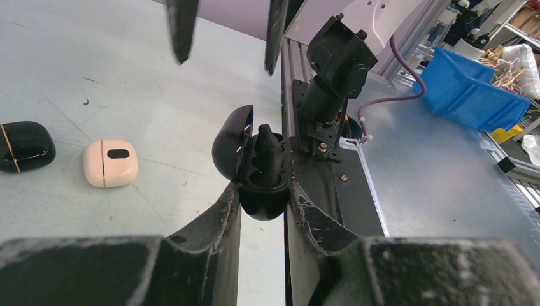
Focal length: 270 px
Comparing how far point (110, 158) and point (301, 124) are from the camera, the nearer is point (110, 158).
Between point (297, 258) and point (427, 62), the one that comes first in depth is point (297, 258).
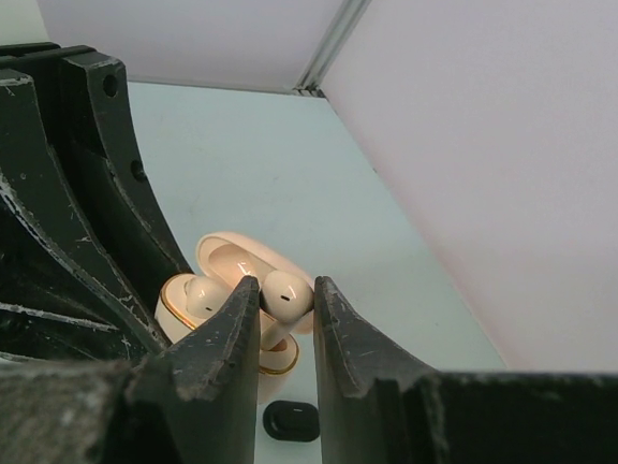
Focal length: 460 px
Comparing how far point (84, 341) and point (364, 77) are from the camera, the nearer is point (84, 341).
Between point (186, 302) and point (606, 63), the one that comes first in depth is point (186, 302).
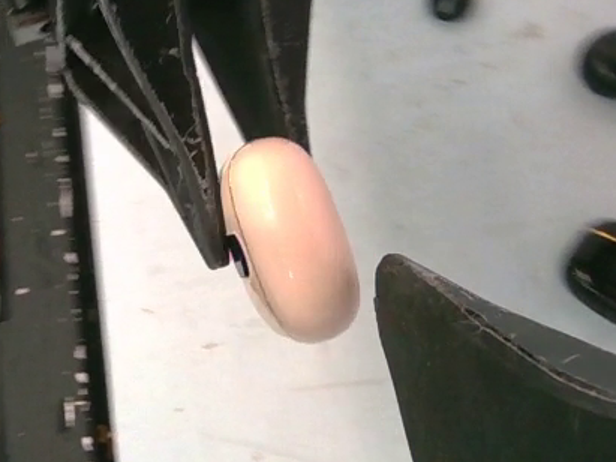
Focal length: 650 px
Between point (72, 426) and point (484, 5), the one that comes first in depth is point (72, 426).
